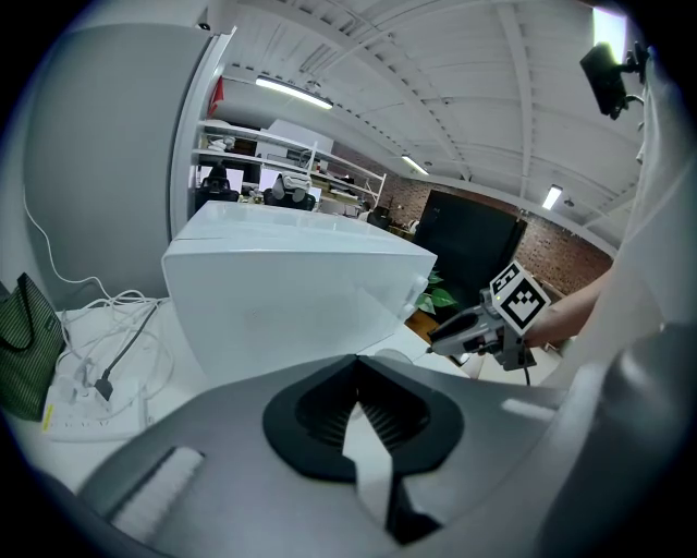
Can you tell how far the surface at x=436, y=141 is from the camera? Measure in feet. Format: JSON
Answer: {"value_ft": 8.5}
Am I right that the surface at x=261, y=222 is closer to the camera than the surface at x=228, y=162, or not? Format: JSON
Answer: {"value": true}
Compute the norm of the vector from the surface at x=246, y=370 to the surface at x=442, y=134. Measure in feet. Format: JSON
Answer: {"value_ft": 12.5}
